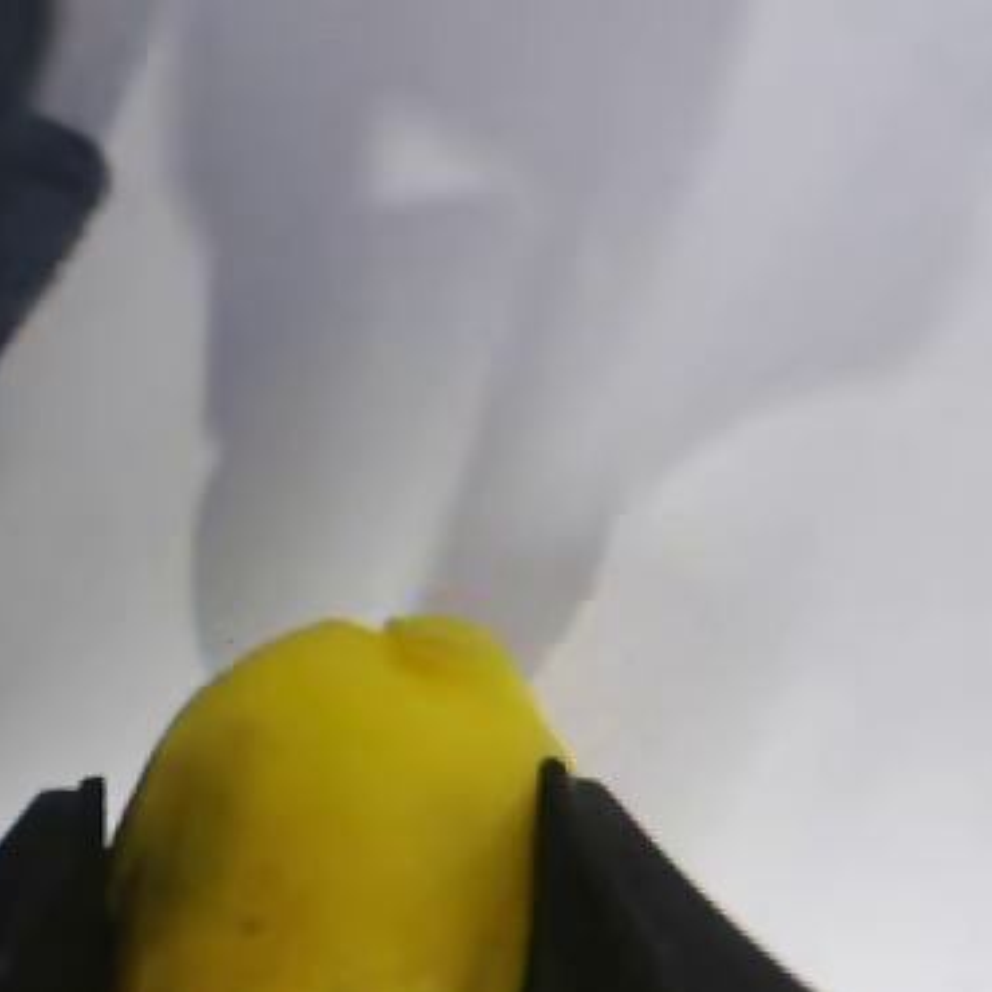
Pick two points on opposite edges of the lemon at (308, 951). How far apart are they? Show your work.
Real size: about 3.5 cm
Edges: (122, 924), (522, 983)
Size in the image = sqrt((522 - 122)^2 + (983 - 924)^2) = 404 px
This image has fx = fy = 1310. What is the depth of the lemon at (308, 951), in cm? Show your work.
Distance = focal length * real size / size in the image = 1310 * 3.5 / 404 = 11.3 cm
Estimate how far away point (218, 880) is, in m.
0.110
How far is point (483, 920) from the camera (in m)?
0.112
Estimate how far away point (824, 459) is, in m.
0.159
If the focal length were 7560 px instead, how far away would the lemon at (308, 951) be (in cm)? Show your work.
Distance = focal length * real size / size in the image = 7560 * 3.5 / 404 = 65.5 cm
